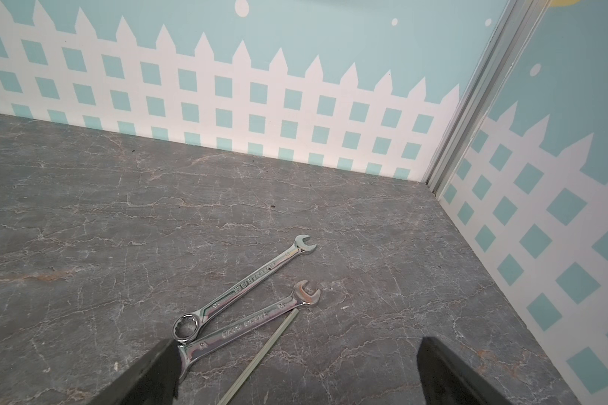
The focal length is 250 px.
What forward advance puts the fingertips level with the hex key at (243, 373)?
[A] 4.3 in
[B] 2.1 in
[B] 2.1 in
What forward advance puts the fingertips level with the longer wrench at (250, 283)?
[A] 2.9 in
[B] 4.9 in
[B] 4.9 in
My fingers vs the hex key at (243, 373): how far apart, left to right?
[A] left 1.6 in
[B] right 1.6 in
[A] left 1.6 in
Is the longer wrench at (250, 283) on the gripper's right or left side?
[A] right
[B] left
[B] left
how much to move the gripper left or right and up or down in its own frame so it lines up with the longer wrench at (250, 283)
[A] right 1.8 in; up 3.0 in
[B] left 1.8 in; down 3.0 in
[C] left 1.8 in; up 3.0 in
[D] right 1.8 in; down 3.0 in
[B] left 1.8 in; down 3.0 in
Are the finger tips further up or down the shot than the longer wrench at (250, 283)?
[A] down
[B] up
[A] down
